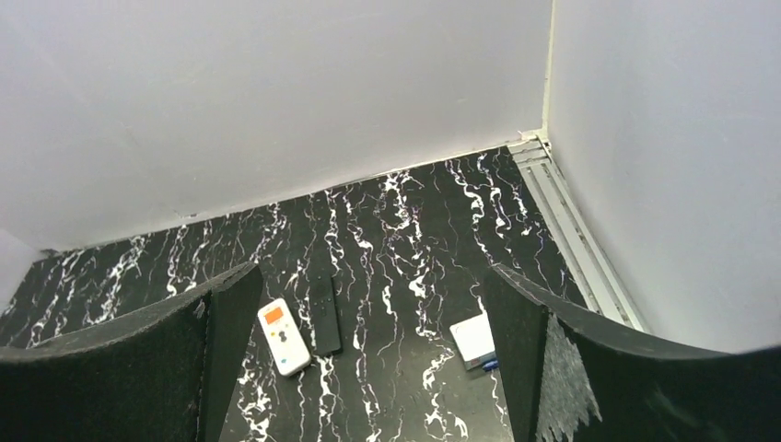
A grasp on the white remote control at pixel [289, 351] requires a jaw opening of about 4.9 centimetres.
